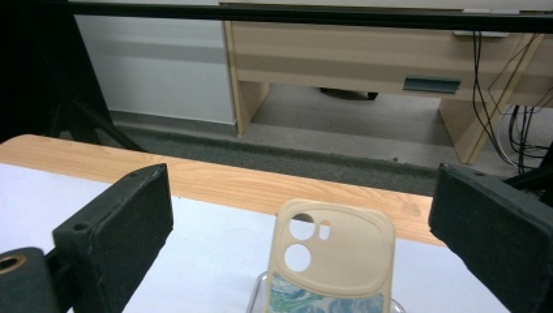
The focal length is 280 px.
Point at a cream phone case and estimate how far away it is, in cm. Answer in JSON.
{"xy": [330, 264], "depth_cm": 18.8}
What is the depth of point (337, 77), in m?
1.292
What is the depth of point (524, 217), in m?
0.061
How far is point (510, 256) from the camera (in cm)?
6.5
